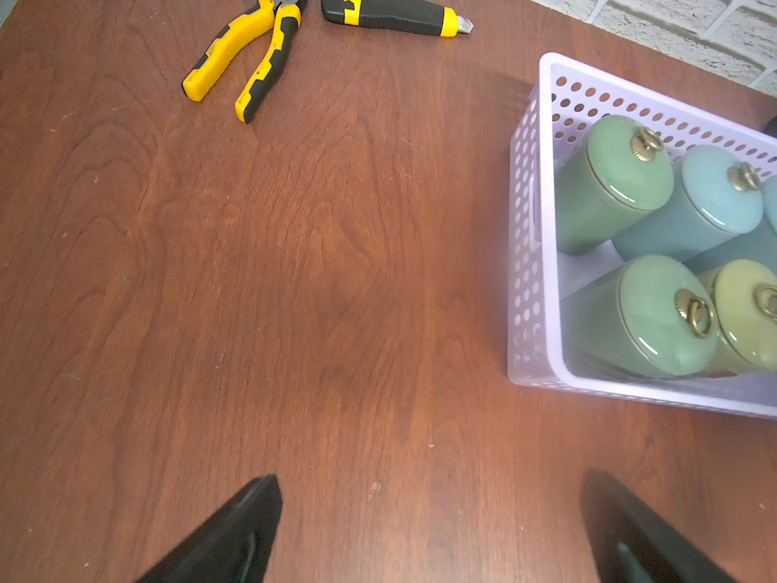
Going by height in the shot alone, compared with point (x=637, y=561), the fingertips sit higher.
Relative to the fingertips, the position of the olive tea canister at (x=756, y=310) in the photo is higher.
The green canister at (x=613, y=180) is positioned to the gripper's right.
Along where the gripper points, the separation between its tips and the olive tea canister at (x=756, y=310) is 14.0 cm.
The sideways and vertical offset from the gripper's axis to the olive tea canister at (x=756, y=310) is 22.8 cm right and 2.3 cm down.
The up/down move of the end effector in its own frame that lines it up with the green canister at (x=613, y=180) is 5.2 cm up.
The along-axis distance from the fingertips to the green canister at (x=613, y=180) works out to 19.0 cm.
